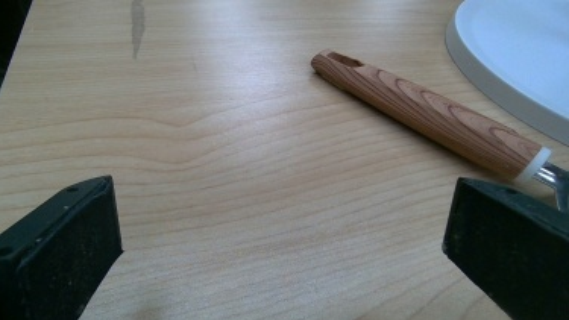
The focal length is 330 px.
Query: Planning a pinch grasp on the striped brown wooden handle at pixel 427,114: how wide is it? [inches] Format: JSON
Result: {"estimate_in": 0.7}
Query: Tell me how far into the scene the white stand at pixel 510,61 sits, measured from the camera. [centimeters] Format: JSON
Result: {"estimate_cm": 20.1}
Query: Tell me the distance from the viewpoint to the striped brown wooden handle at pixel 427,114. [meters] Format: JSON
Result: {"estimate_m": 0.158}
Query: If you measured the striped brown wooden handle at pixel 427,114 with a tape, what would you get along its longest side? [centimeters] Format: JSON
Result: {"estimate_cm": 11.9}
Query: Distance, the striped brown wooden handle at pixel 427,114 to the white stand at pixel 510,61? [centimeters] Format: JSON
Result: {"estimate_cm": 9.7}
